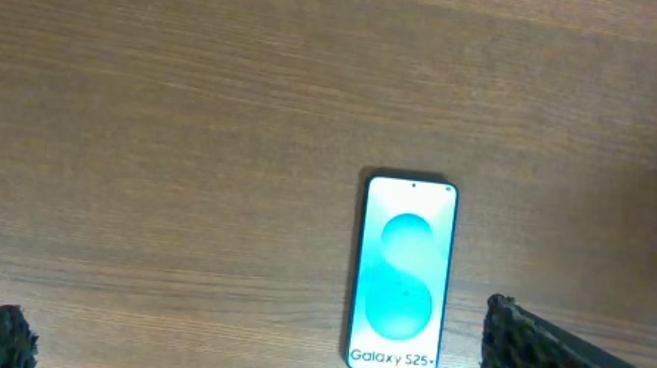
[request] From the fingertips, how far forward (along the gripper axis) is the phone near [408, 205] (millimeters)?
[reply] 257mm or so.
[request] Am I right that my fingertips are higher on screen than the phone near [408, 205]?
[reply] No.
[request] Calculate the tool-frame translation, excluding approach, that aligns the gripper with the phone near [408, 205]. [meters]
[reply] Move the gripper 0.119m to the right and 0.127m down.
